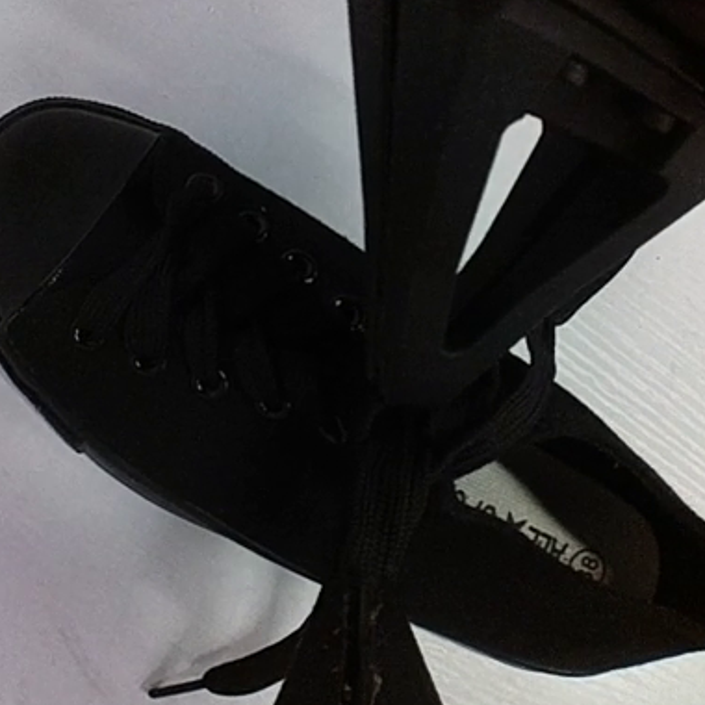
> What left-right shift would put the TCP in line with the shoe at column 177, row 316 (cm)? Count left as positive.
4.5
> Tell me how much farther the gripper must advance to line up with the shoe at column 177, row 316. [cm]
6.6
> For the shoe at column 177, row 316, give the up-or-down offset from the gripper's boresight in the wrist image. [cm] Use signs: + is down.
-1.6
